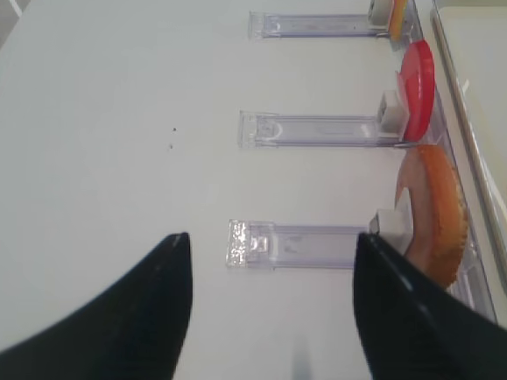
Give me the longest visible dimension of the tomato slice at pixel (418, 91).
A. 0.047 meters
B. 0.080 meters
B
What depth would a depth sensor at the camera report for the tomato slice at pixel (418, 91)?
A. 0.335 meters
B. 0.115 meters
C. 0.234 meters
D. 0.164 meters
A
